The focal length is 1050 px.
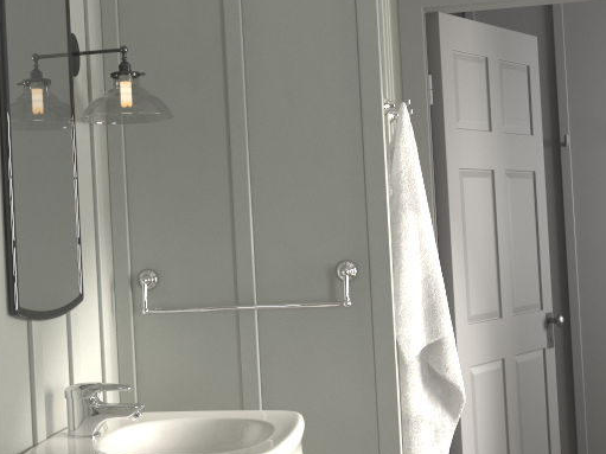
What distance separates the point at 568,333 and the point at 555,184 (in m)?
0.70

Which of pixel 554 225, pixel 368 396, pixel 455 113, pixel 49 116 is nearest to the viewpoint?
pixel 49 116

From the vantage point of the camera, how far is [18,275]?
216 centimetres

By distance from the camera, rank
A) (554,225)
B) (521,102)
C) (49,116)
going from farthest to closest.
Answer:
(554,225) > (521,102) > (49,116)

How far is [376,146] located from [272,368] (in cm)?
65

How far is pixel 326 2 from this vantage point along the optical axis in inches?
110

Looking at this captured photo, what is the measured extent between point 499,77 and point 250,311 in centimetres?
185

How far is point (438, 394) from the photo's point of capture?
2.98m

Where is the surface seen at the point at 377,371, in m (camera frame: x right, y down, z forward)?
(0.19, 0.38, 2.78)

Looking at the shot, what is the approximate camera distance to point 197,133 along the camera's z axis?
9.34ft

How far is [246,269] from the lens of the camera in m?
2.82

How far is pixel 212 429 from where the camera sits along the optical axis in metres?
2.51

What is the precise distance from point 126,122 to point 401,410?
45.0 inches

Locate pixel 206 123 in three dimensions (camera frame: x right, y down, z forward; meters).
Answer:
(-0.26, -0.28, 2.85)

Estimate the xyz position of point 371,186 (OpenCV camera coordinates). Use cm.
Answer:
(18, -11, 278)

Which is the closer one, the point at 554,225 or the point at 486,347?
the point at 486,347

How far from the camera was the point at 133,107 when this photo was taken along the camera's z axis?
8.21 feet

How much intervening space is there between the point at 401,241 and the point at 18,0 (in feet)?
3.91

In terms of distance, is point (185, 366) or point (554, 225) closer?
point (185, 366)

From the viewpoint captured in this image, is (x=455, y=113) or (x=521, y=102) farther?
(x=521, y=102)

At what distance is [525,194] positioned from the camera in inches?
170

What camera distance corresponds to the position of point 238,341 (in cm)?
283

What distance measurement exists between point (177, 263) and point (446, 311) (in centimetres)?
74
